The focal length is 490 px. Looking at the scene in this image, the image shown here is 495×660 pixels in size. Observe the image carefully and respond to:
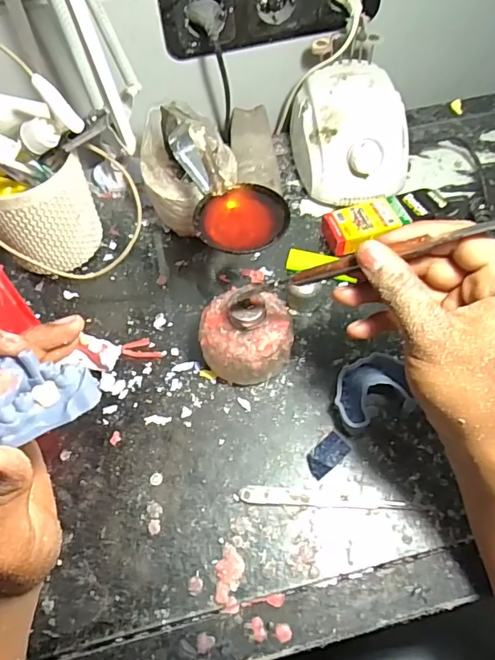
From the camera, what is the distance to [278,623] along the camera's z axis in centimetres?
32.8

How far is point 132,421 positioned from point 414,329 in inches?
9.35

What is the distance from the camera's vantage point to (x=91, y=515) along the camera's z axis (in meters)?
0.361

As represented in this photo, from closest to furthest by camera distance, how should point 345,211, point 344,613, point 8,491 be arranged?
point 8,491, point 344,613, point 345,211

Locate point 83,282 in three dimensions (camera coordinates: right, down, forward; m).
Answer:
(-0.157, -0.046, 0.467)

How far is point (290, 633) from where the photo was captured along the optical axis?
32.3cm

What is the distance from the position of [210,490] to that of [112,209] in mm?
308

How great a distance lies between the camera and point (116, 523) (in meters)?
0.358

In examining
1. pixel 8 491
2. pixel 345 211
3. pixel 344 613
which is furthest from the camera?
pixel 345 211

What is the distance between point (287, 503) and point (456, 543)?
12.2cm

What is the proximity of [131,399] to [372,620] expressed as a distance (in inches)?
9.42

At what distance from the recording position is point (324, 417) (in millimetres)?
394

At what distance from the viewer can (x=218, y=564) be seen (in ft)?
1.125

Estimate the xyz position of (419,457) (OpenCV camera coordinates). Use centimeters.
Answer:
(13.2, 9.8, 37.6)

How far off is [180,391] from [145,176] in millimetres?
199

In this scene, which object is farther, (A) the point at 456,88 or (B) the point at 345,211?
(A) the point at 456,88

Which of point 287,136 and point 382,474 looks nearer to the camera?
point 382,474

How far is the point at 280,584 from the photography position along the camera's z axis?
0.337 m

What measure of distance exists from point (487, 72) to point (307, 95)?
0.872 ft

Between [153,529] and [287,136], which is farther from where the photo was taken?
[287,136]

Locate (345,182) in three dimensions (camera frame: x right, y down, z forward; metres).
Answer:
(0.096, -0.144, 0.479)

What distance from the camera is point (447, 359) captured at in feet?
0.849

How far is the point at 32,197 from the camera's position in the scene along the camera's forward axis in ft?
1.259
